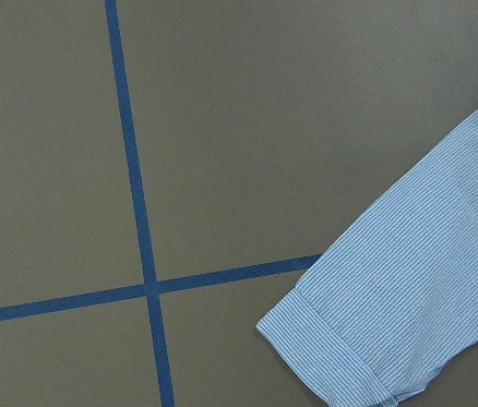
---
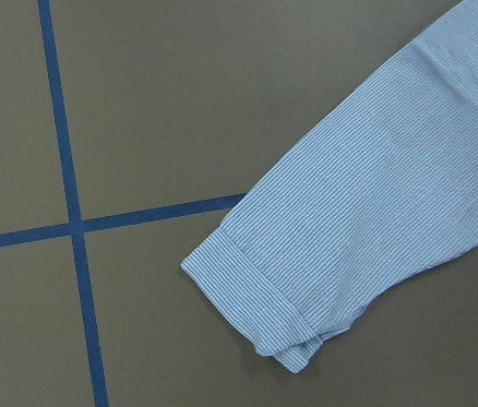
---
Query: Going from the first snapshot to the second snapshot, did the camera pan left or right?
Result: right
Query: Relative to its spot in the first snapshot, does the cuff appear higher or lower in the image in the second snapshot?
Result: higher
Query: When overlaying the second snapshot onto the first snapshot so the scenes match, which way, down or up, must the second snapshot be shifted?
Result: down
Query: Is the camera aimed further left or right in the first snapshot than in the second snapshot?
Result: left
